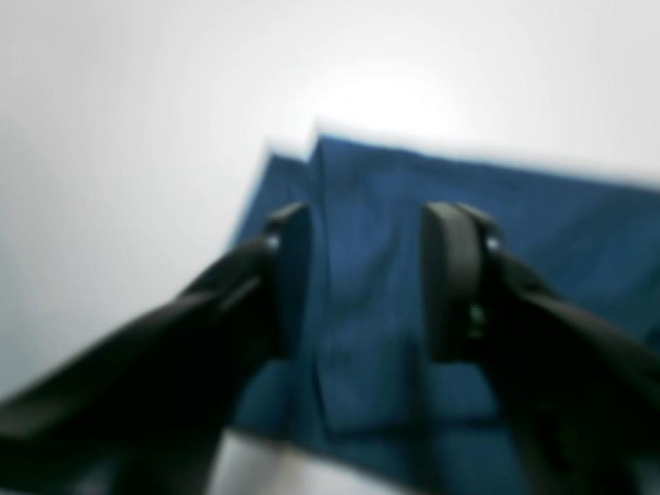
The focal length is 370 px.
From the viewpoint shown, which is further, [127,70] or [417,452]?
[127,70]

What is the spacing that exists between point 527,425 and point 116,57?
291mm

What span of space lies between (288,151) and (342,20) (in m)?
0.106

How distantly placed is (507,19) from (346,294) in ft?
0.689

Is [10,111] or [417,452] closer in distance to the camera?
[417,452]

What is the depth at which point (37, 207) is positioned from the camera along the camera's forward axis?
0.213 metres

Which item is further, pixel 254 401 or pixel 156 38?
pixel 156 38

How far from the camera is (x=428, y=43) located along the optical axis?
23.2cm

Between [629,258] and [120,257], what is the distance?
0.821ft

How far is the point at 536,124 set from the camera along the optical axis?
0.666 ft

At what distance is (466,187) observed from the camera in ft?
0.636

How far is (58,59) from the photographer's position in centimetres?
25.1

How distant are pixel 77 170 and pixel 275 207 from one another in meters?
0.113

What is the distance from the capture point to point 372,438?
0.158 meters

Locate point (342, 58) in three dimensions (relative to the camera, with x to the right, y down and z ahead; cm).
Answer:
(0.8, -11.7, 23.3)

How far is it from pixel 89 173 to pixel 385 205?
0.532ft

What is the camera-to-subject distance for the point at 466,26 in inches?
9.22

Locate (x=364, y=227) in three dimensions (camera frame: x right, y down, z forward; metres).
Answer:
(0.018, -0.010, 0.190)

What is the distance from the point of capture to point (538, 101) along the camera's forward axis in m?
0.209

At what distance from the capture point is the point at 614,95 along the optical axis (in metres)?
0.206

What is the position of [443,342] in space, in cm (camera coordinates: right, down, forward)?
(2.9, 2.4, 9.2)
